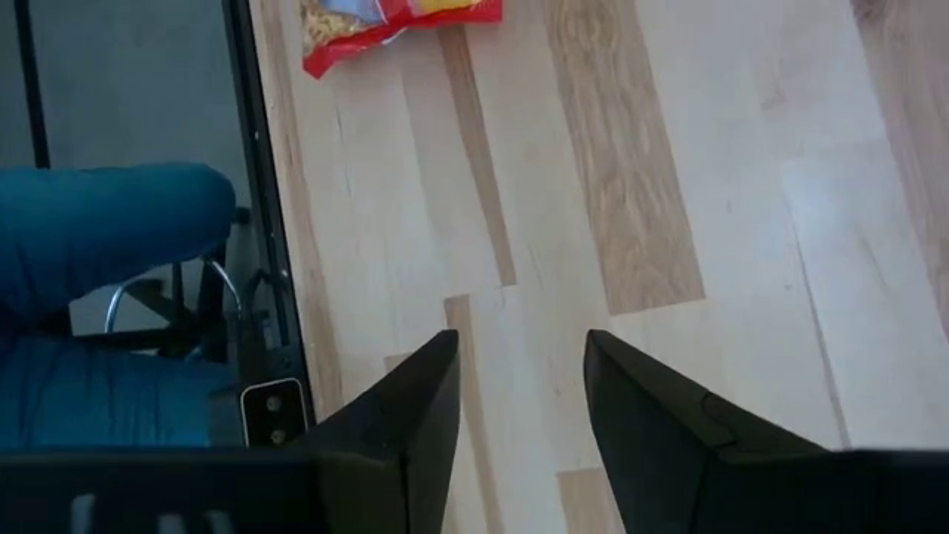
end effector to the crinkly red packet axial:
0.190 m
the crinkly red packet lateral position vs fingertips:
0.081 m left
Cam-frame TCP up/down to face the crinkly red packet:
up
